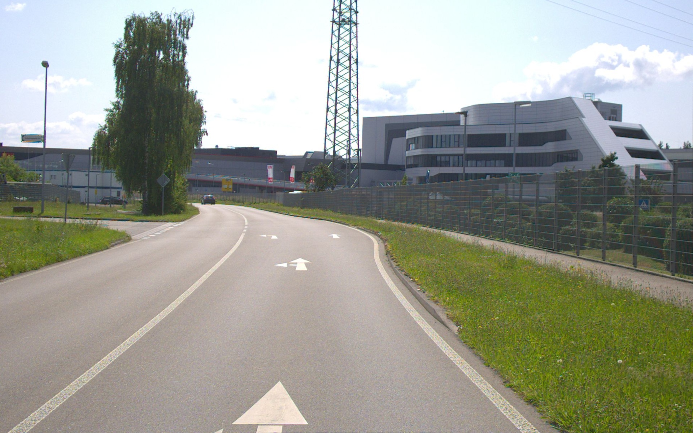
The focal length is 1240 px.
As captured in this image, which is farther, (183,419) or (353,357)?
(353,357)

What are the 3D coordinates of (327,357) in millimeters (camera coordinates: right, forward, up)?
(-163, 11956, -1398)

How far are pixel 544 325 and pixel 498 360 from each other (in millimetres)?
2120

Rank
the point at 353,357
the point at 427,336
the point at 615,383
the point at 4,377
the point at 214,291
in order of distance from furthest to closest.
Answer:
the point at 214,291 > the point at 427,336 > the point at 353,357 > the point at 4,377 > the point at 615,383

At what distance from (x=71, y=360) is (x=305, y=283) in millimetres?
9966

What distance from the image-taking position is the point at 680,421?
7.67 metres

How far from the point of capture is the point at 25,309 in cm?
1670

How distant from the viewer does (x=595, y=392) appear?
9181 mm

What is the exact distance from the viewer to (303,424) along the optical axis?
8394 millimetres

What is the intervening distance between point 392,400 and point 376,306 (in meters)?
8.09

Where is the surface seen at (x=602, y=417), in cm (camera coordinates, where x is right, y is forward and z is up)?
(172, 821, -136)

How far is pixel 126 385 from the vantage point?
10039 millimetres

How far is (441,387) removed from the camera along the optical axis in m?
10.0

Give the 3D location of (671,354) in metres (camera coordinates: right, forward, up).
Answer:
(2.88, 10.85, -1.24)

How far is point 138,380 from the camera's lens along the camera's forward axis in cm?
1037

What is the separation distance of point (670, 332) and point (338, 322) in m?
4.17

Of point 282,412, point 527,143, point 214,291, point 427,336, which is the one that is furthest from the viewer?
point 527,143

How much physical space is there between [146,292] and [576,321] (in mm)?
7860

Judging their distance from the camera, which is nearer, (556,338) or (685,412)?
(685,412)

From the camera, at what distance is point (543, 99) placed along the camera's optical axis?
68678 millimetres

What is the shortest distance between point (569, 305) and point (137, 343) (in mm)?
5679

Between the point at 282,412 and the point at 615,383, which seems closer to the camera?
the point at 282,412

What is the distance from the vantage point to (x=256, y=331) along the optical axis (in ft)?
46.1
